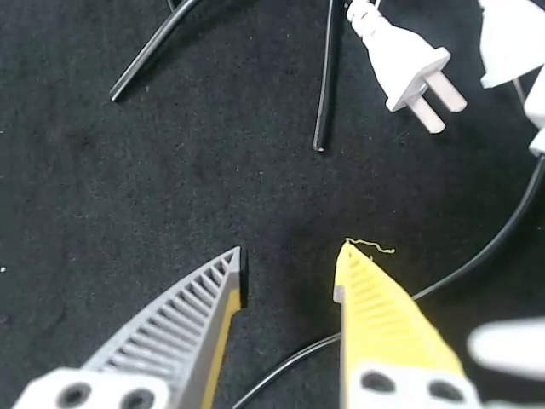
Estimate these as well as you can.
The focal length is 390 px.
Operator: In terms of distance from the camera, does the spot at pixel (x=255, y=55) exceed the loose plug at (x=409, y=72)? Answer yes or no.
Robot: yes
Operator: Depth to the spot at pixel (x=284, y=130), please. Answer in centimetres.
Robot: 14.6 centimetres
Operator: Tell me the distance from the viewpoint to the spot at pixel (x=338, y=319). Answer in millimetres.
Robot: 134 millimetres
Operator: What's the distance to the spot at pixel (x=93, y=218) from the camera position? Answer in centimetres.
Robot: 16.1 centimetres
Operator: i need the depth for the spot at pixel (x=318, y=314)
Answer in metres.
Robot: 0.136 metres
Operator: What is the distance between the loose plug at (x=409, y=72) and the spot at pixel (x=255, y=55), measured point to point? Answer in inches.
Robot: 2.4 inches
